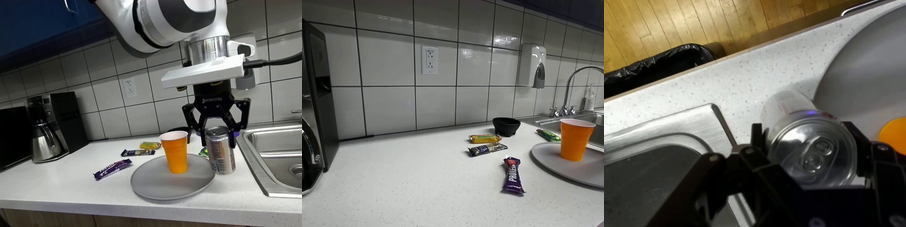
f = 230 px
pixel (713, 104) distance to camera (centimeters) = 28.8
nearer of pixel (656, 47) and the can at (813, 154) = can at (813, 154)
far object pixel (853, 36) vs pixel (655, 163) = pixel (655, 163)
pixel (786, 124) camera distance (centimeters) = 14.2
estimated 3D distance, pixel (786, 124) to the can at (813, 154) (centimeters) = 2.5
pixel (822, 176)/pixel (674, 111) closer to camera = pixel (822, 176)
